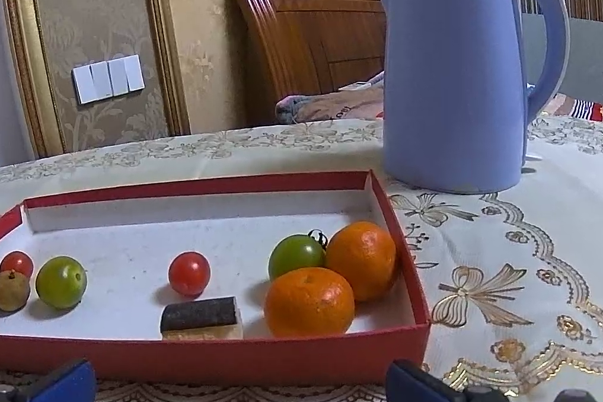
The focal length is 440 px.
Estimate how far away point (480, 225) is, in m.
0.301
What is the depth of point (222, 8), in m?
1.141
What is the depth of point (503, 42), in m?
0.307
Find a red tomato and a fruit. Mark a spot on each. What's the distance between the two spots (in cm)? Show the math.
Red tomato: pixel (188, 273), depth ≈ 25.8 cm
Fruit: pixel (310, 300), depth ≈ 20.2 cm
Offset in the image plane ≈ 6.3 cm
Depth offset = 25.8 - 20.2 = 5.6 cm
Distance = √(offset in the image plane² + depth offset²) = √(6.3² + 5.6²) = 8.4 cm
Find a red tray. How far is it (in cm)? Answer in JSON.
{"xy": [125, 233], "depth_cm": 36.1}
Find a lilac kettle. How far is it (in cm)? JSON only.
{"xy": [461, 107], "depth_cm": 33.5}
